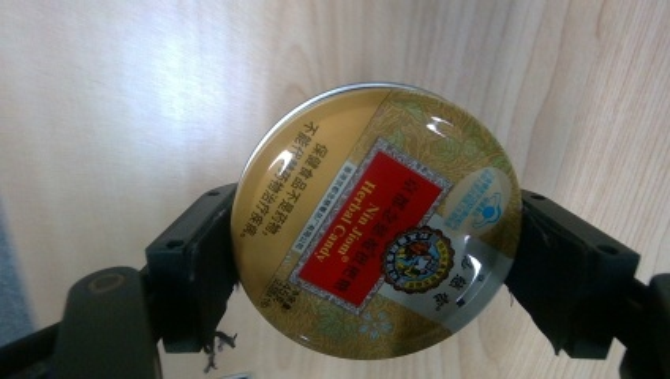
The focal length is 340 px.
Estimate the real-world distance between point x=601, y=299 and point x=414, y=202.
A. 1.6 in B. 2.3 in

A

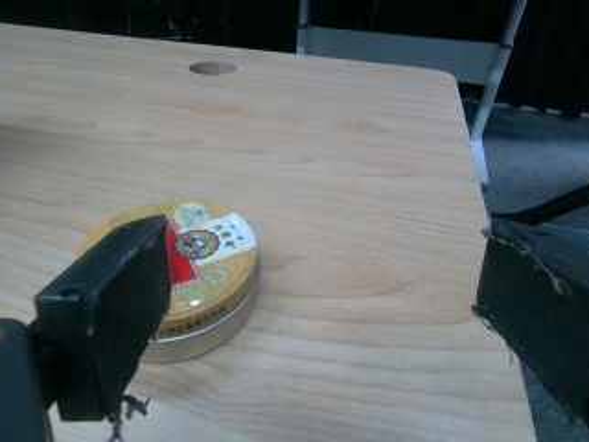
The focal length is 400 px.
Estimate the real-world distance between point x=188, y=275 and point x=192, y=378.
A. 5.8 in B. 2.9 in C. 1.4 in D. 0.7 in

C

